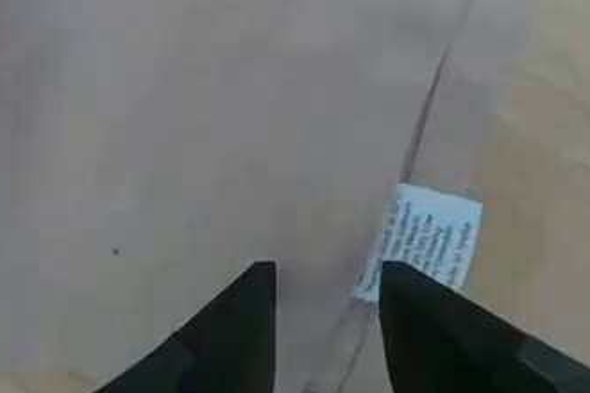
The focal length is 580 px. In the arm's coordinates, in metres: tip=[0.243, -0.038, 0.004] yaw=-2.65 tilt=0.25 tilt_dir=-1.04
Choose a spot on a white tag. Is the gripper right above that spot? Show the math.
White tag: pixel (421, 242)
Spot straight below the gripper: (319, 261)
Offset right in the image ~ 0.022 m
Offset up in the image ~ 0.004 m
Image right, in the arm's axes = (cos(yaw), sin(yaw)) = (cos(-2.65), sin(-2.65)) = (-0.882, -0.472)
Image up, in the arm's axes = (-sin(yaw), cos(yaw)) = (0.472, -0.882)
Move = offset right * image right + offset up * image up = 0.022 * (-0.882, -0.472) + 0.004 * (0.472, -0.882) = (-0.018, -0.014) m
Target = tip + move = (0.243, -0.038) + (-0.018, -0.014) = (0.225, -0.052) m
Distance to move = sqrt((-0.018)**2 + (-0.014)**2) = 0.023 m
Lined up (within 0.02 m)? 0.023 >= 0.02, so no
